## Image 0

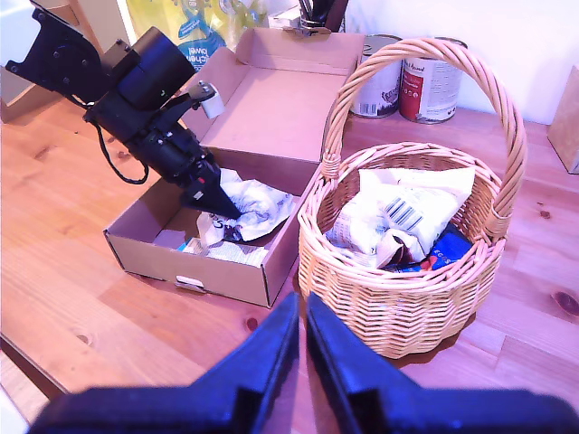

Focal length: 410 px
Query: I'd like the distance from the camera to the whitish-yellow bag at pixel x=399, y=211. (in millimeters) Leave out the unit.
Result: 375
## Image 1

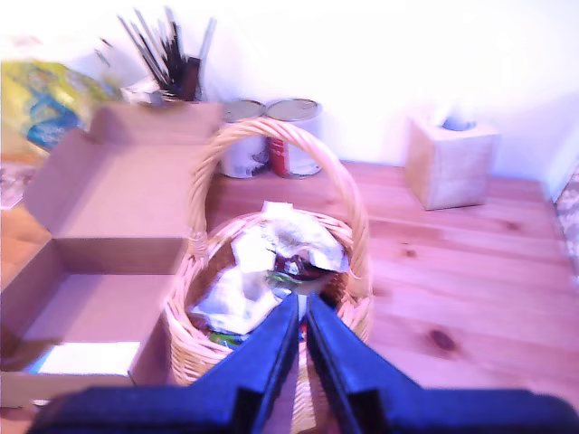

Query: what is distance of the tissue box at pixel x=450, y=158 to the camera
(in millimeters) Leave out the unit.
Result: 615
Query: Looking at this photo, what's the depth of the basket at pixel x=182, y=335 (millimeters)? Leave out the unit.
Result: 329
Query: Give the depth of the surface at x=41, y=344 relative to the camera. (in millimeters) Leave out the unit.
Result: 476
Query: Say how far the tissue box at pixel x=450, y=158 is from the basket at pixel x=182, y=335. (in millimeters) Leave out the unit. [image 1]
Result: 469
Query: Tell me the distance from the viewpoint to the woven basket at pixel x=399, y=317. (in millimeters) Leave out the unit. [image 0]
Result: 338
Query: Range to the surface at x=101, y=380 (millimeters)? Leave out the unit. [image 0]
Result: 396
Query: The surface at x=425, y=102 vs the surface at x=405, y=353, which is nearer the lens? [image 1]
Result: surface at x=405, y=353
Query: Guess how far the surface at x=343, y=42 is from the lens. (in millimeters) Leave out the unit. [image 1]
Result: 702
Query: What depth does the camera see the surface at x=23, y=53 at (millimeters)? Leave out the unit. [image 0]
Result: 342
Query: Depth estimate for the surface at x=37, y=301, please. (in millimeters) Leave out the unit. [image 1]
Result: 513
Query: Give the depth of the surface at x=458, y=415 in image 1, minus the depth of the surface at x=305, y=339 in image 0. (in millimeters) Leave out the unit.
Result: -359
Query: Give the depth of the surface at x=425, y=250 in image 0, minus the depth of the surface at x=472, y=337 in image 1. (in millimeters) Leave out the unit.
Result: -80
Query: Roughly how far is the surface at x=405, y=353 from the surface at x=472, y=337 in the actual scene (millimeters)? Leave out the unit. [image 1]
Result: 79
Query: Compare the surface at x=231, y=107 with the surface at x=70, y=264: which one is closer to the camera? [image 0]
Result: surface at x=70, y=264
